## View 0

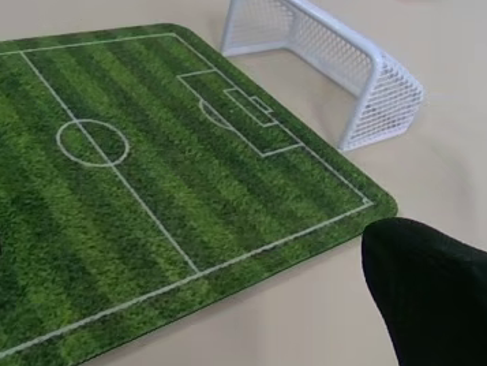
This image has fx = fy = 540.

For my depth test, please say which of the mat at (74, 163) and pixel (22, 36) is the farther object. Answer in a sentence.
Comparing how far the mat at (74, 163) and pixel (22, 36) are from the camera, the farther is pixel (22, 36).
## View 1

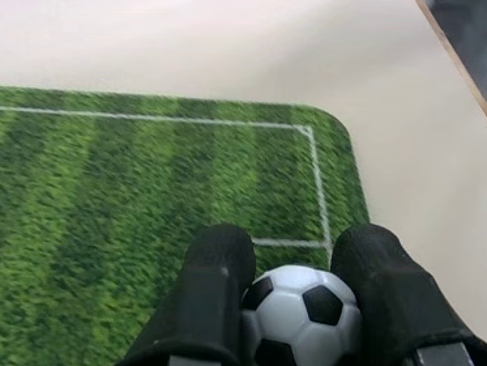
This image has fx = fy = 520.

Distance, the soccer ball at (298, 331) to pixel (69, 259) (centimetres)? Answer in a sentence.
The 3D distance between the soccer ball at (298, 331) and pixel (69, 259) comes to 7 cm.
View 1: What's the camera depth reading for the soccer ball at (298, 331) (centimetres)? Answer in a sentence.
The camera sees the soccer ball at (298, 331) at a depth of 8 cm.
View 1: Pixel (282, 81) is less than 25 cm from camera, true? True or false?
True
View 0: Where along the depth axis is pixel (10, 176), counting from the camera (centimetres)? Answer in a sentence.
Pixel (10, 176) lies at roughly 21 cm from the camera.
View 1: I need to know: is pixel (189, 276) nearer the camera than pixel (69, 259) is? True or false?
True
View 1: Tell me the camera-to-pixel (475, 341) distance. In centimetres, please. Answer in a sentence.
Pixel (475, 341) is at a depth of 6 cm.
